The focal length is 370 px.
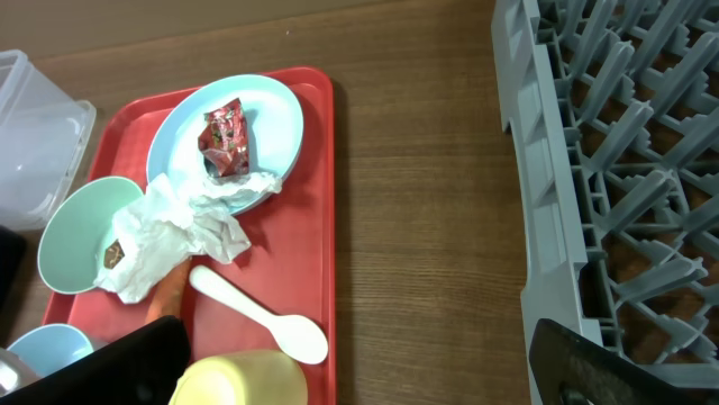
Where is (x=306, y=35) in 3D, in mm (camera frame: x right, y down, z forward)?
(-64, -214, 468)

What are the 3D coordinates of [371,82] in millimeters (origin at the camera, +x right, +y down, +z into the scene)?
(17, -134, 412)

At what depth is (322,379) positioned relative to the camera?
28.7 cm

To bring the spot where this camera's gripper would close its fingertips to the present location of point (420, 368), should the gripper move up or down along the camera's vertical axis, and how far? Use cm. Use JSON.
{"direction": "down", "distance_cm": 9.4}

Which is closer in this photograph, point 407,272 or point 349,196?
point 407,272

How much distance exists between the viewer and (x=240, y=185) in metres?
0.348

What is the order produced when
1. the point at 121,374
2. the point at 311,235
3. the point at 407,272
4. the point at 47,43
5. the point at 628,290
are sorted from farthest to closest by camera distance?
1. the point at 47,43
2. the point at 311,235
3. the point at 407,272
4. the point at 628,290
5. the point at 121,374

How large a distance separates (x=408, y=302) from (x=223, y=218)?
0.183 meters

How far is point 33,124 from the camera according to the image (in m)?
0.416

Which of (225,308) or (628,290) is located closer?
(628,290)

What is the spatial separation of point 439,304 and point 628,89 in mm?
247

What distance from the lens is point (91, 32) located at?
532 millimetres

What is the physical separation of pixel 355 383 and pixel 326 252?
4.28 inches

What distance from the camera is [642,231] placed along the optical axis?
0.274 meters

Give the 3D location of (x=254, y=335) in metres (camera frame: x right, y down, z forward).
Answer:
(-0.088, 0.117, 0.316)

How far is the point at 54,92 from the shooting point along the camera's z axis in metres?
0.442

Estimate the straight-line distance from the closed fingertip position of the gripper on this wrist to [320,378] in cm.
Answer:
22.2

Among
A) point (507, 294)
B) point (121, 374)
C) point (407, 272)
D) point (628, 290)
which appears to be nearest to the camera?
point (121, 374)

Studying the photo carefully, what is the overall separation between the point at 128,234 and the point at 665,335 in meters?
0.426

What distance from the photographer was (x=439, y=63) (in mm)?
402

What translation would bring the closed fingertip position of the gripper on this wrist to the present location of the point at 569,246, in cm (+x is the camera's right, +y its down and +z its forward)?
(11.7, -1.0, 10.4)

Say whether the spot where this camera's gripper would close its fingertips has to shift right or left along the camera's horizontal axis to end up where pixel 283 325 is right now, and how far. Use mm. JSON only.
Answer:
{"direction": "left", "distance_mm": 60}

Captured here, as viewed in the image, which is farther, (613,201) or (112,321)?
(112,321)

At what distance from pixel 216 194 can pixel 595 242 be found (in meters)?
0.328

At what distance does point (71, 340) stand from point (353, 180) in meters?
0.287

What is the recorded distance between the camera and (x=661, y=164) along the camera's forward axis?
28.8 cm

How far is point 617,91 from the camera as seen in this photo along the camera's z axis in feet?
1.048
